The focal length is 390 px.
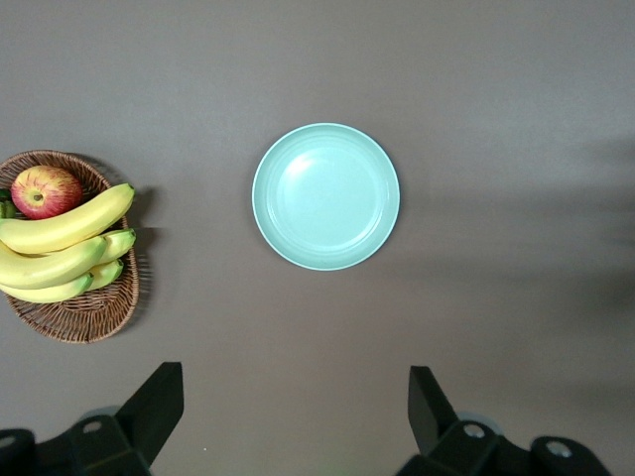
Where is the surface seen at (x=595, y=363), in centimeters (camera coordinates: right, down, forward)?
(42.2, 18.6, 58.4)

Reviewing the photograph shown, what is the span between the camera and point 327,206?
1.776 ft

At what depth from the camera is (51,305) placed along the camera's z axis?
0.58m

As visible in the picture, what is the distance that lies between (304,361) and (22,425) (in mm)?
490

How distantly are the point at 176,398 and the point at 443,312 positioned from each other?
0.49 meters

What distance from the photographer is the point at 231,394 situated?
0.61 m

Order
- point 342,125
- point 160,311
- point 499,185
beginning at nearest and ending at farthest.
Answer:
point 342,125 < point 499,185 < point 160,311

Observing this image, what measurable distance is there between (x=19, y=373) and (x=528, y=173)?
2.756 ft

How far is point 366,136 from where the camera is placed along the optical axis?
50.2 cm

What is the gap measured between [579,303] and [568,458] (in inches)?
22.67

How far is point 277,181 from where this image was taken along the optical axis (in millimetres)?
534

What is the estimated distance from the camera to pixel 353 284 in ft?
1.87

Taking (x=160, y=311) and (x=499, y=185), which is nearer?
(x=499, y=185)

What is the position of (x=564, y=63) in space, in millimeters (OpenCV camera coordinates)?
(319, -234, 499)

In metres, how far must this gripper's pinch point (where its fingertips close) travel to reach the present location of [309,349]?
0.44

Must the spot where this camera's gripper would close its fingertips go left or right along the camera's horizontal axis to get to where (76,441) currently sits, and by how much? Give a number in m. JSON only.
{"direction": "left", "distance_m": 0.052}

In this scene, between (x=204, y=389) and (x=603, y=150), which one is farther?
(x=204, y=389)

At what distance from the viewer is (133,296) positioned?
0.55m

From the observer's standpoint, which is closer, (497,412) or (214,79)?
(214,79)

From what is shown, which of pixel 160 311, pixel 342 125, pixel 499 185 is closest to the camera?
pixel 342 125

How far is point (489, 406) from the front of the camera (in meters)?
0.60

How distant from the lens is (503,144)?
0.52 m

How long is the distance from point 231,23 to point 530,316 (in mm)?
591

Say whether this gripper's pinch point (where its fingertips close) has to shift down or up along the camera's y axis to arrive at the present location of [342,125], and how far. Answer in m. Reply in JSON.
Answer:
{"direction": "up", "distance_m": 0.215}

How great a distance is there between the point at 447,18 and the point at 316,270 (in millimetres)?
379

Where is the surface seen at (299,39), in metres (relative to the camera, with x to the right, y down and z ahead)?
(-0.028, -0.267, 0.502)

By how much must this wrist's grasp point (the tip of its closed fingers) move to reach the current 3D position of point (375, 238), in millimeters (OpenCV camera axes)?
(87, -68, 373)
